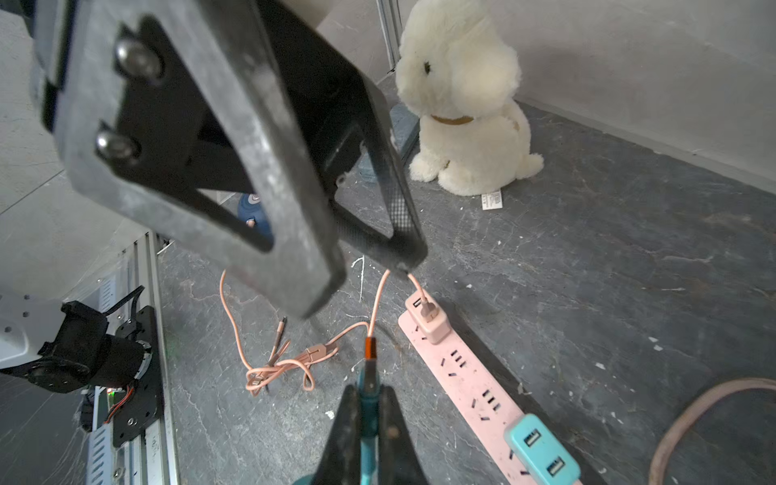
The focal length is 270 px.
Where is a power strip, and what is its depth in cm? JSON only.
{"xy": [489, 410], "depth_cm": 24.5}
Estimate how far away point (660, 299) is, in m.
0.269
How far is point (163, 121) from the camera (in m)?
0.066
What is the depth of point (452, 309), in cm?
32.7
